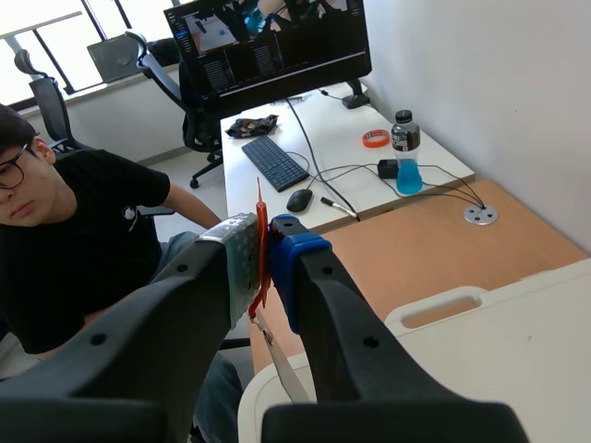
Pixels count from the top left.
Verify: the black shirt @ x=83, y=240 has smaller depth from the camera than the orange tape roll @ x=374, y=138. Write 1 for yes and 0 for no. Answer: 1
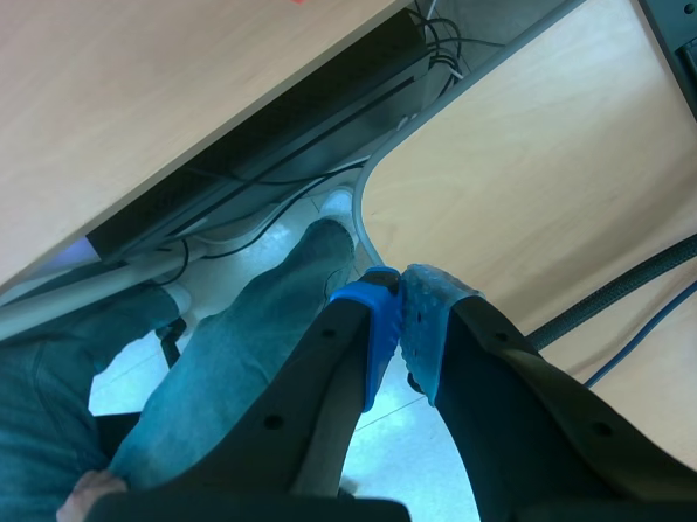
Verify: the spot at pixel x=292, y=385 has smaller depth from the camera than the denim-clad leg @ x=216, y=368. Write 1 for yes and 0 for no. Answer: 1
